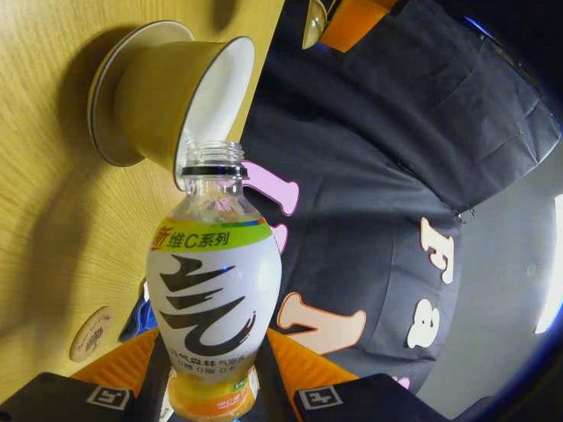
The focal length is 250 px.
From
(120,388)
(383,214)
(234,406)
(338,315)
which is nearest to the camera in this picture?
(120,388)

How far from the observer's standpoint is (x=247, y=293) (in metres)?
0.08

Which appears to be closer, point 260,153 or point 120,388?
point 120,388

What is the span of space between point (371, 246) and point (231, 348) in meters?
0.81

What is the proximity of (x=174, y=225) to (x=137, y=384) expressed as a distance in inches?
2.92

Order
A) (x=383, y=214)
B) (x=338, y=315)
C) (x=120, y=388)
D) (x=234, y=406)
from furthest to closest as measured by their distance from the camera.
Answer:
(x=383, y=214) → (x=338, y=315) → (x=234, y=406) → (x=120, y=388)

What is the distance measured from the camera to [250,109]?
0.87m

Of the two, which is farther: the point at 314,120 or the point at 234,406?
the point at 314,120

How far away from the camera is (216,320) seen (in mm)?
78

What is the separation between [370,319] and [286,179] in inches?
24.16

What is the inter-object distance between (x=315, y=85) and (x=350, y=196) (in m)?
0.51

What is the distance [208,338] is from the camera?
0.259 ft

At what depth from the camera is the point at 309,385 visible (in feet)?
0.24

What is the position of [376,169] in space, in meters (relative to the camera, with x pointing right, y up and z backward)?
(0.388, 0.188, -0.928)

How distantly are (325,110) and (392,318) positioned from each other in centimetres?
92.5

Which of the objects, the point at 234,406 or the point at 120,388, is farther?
the point at 234,406

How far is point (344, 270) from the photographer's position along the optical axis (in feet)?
2.52

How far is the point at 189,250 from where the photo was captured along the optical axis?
76 mm

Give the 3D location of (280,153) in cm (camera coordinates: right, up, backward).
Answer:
(0.4, 23.2, -85.5)

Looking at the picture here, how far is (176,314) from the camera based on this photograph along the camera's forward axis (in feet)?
0.25

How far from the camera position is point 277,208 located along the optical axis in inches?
31.03

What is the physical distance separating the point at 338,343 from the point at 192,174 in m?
0.78

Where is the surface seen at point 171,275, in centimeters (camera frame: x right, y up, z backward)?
(-3.6, -2.5, -7.5)
